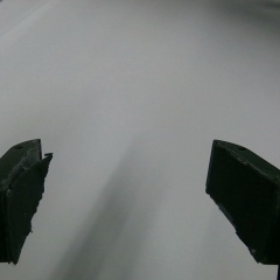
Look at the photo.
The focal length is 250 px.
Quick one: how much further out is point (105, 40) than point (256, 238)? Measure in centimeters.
16.5

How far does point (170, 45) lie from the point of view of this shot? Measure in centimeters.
26.4

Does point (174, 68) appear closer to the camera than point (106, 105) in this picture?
no

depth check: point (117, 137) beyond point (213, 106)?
no

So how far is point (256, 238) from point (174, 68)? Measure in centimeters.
19.3

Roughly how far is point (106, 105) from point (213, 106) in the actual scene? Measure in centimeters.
9.5

